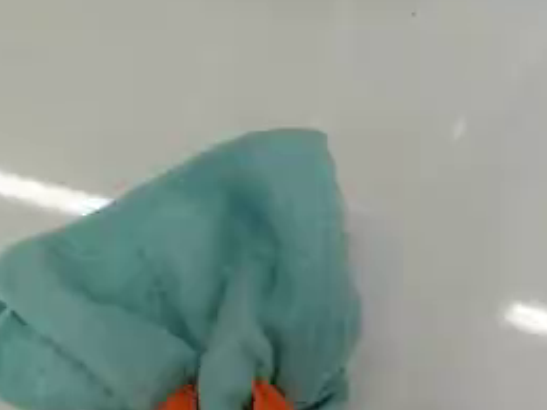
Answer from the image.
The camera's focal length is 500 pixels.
Input: Judging from the image, how far is the surface at (153,121) from the green towel at (254,248), in inches? Digits only.
Output: 4.8
Input: Distance of the green towel at (254,248) from the lens, in inches? Digits only.
Output: 6.8
Input: distance camera the surface at (77,85)
In inches, please. Digits only.
Output: 10.9
Input: Tell me the distance from the viewpoint to the surface at (250,47). In inches, please. Digits only.
Output: 11.4
Input: Who's closer to the camera, the surface at (478,322) or the surface at (74,53)?
Output: surface at (478,322)
Input: Estimate the camera's range to the surface at (157,292). In inches, please. Digits only.
Output: 6.6
